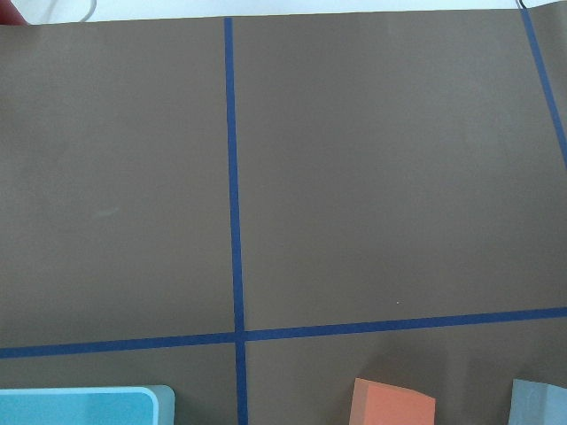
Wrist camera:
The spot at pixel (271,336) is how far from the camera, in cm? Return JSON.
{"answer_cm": 42.6}

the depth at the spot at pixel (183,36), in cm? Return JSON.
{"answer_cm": 52.2}

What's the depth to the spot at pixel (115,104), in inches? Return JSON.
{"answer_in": 19.4}

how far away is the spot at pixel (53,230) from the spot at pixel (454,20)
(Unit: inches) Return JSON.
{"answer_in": 22.0}

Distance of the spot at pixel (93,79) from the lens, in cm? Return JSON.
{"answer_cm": 50.1}

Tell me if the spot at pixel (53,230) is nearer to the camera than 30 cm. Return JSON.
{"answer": false}

